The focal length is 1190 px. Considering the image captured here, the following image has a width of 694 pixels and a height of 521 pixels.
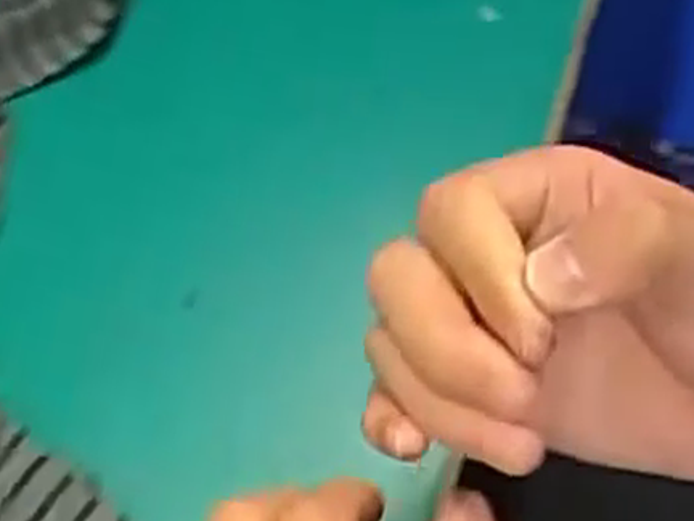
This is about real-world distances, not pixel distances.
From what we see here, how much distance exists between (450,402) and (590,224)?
5.3 centimetres

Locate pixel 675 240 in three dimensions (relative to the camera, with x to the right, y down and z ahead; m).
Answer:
(0.071, -0.005, 0.265)

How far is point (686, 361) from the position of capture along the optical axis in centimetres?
30.3

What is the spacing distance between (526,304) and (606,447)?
8.3cm

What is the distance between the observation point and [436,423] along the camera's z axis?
28.9 centimetres

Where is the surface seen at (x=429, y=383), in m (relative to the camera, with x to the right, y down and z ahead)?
(0.019, 0.029, 0.286)

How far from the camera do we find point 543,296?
0.269 meters

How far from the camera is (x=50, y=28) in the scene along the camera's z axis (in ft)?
1.636

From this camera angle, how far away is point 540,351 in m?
0.269

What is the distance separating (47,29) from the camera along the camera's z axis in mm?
498

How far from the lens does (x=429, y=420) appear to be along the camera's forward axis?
11.42 inches

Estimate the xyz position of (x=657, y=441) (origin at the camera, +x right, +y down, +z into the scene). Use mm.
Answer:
(83, 49, 331)

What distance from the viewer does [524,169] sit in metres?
0.302

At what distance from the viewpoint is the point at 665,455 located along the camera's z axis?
0.334 metres
